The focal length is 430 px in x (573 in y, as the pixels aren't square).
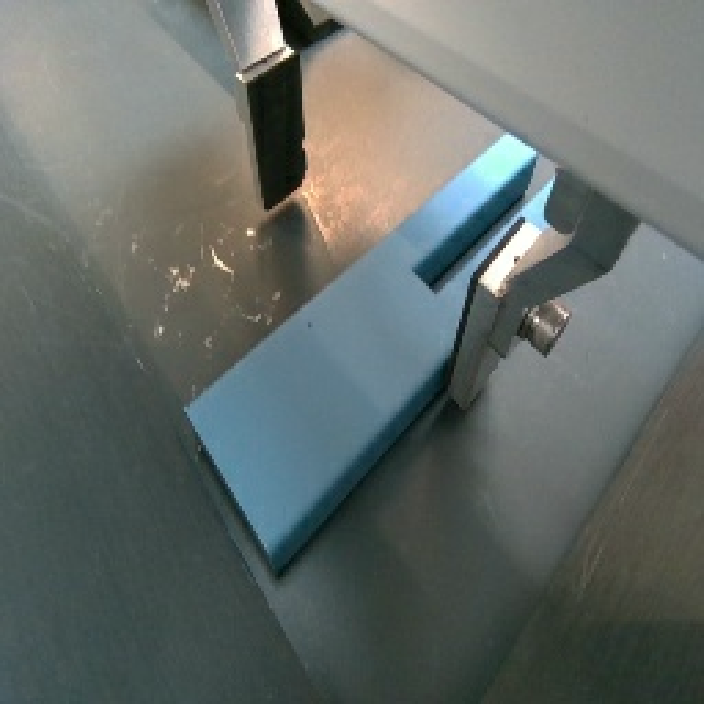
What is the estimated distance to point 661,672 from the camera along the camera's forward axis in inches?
3.04

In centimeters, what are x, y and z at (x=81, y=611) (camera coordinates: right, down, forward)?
(-4.6, 3.4, 7.4)

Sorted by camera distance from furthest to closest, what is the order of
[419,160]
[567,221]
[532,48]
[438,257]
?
[419,160] → [438,257] → [567,221] → [532,48]

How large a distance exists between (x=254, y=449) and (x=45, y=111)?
180 millimetres

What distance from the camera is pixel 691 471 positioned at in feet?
0.340

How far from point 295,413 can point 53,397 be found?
0.193 ft

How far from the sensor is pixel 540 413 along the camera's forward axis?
13.4 centimetres

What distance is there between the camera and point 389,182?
7.19 inches

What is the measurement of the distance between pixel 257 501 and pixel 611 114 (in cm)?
9.1

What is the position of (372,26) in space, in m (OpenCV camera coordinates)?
(0.005, -0.046, 0.080)

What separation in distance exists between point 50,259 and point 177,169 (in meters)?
0.065

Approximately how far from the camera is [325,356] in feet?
0.441

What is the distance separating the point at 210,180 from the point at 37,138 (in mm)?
85

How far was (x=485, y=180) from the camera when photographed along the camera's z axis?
0.176m

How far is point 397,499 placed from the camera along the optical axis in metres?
0.121

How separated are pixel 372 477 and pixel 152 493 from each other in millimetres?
58

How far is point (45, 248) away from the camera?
137mm

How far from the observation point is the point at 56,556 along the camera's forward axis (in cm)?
7.7

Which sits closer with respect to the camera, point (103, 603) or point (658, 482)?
point (103, 603)

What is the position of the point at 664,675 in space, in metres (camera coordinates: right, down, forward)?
(0.058, 0.044, 0.077)

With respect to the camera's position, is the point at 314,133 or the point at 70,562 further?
the point at 314,133

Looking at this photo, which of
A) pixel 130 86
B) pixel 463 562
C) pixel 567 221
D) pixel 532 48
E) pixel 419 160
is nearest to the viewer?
pixel 532 48
